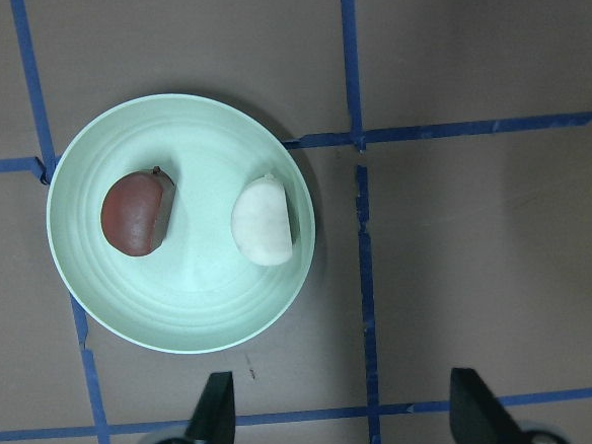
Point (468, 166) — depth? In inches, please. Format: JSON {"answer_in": 14.4}
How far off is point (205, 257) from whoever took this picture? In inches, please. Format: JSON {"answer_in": 14.9}
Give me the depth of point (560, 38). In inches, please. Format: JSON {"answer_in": 13.6}
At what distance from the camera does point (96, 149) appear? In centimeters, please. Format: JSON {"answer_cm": 35.0}
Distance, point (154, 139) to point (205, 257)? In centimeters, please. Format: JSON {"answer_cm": 10.0}
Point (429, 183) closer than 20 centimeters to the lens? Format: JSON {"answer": false}
